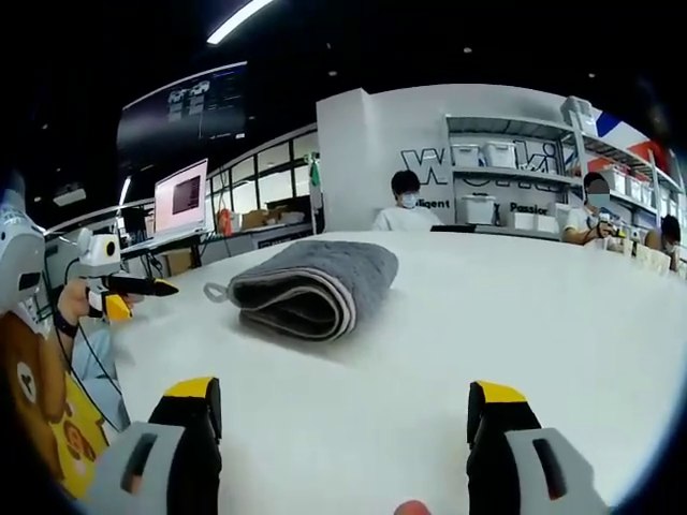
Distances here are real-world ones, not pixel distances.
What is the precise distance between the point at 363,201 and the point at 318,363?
2678mm

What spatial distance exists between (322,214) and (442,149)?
67.92 inches

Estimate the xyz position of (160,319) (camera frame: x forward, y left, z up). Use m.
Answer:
(0.284, 0.312, -0.074)

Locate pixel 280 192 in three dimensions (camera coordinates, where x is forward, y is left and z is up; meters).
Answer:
(3.996, 1.229, 1.580)

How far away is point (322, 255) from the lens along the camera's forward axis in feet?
0.987

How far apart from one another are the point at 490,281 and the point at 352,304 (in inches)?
11.14

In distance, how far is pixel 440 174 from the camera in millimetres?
2313

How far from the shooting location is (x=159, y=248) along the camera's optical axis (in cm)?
48.6

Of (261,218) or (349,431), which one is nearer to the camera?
(349,431)

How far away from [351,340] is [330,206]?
2.792m

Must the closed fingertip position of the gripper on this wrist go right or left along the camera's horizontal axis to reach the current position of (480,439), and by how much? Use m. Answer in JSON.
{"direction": "right", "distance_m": 0.037}

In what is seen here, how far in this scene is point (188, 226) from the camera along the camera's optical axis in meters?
0.635

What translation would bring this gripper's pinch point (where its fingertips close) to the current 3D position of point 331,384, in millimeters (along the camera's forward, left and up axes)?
(35, 22, -30)

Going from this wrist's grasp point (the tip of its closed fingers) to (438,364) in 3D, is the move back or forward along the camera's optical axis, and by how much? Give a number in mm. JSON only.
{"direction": "forward", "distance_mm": 42}

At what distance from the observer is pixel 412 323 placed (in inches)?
9.54

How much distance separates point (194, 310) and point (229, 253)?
6.044 feet

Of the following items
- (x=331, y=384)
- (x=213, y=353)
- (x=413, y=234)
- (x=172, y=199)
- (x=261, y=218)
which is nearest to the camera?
(x=331, y=384)

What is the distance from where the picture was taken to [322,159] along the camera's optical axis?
8.796ft

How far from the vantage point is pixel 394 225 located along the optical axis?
157.2cm

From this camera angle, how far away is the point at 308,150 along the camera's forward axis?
3.486 metres

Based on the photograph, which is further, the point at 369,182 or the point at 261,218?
the point at 261,218

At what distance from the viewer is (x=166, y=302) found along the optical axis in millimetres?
365

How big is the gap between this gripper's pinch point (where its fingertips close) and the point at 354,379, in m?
0.048

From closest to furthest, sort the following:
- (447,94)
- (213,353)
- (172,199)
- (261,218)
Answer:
(213,353) < (172,199) < (447,94) < (261,218)

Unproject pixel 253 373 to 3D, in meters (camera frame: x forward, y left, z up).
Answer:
(0.176, 0.081, -0.088)

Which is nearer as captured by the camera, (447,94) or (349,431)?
(349,431)

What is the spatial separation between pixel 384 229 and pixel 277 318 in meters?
1.441
